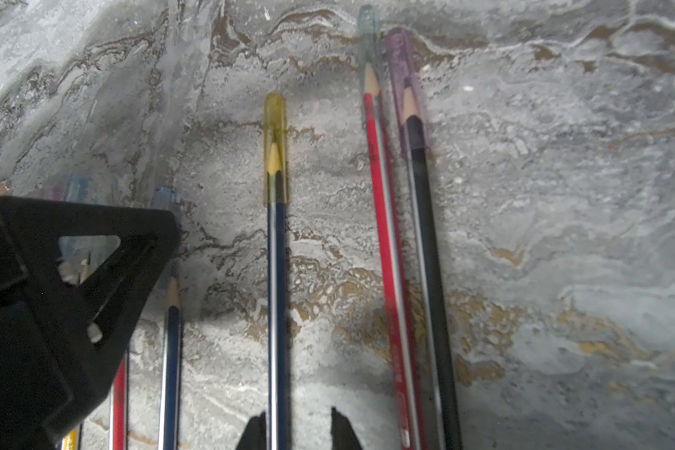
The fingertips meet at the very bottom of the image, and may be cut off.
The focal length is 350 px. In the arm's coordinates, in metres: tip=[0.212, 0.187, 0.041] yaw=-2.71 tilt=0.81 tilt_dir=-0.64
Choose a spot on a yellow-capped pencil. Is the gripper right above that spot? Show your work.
Yellow-capped pencil: pixel (277, 313)
Spot straight below the gripper: (344, 413)
Gap right in the image ≈ -0.027 m
Gap up in the image ≈ 0.032 m
Image right, in the arm's axes = (cos(yaw), sin(yaw)) = (cos(-2.71), sin(-2.71)) = (-0.908, -0.418)
Image up, in the arm's axes = (-sin(yaw), cos(yaw)) = (0.418, -0.908)
Move = gap right × image right + gap up × image up = -0.027 × (-0.908, -0.418) + 0.032 × (0.418, -0.908) = (0.038, -0.018) m
Target = tip + move = (0.212, 0.187) + (0.038, -0.018) = (0.250, 0.169) m
Distance to move = √(0.038² + (-0.018)²) = 0.042 m
Lined up (within 0.02 m)? 0.042 ≥ 0.02, so no
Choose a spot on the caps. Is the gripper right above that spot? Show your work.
Caps: pixel (274, 114)
Spot straight below the gripper: (344, 413)
Gap right in the image ≈ -0.029 m
Gap up in the image ≈ 0.114 m
Image right, in the arm's axes = (cos(yaw), sin(yaw)) = (cos(-2.71), sin(-2.71)) = (-0.908, -0.418)
Image up, in the arm's axes = (-sin(yaw), cos(yaw)) = (0.418, -0.908)
Move = gap right × image right + gap up × image up = -0.029 × (-0.908, -0.418) + 0.114 × (0.418, -0.908) = (0.074, -0.091) m
Target = tip + move = (0.212, 0.187) + (0.074, -0.091) = (0.286, 0.096) m
Distance to move = √(0.074² + (-0.091)²) = 0.117 m
Lined up (within 0.02 m)? 0.117 ≥ 0.02, so no
